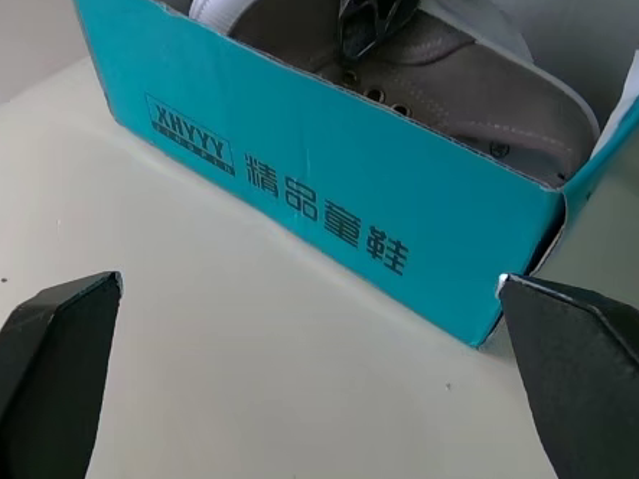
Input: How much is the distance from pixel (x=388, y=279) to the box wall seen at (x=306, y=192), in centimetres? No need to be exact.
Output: 5 cm
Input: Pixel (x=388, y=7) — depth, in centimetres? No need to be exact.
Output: 20 cm
